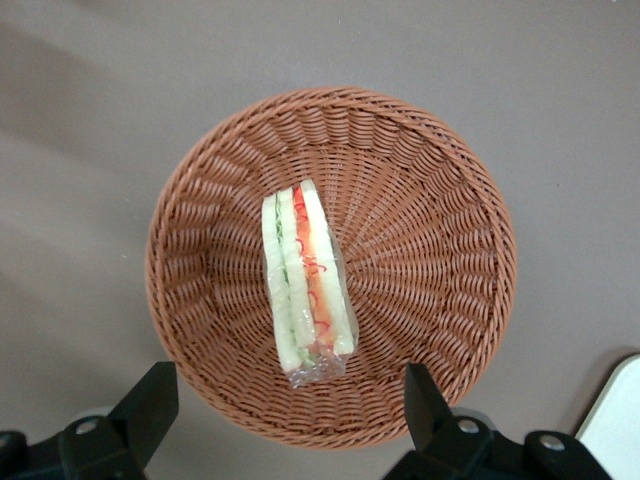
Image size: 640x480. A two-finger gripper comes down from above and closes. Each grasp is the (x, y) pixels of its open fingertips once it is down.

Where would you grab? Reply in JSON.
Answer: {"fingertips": [[250, 292], [375, 320]]}

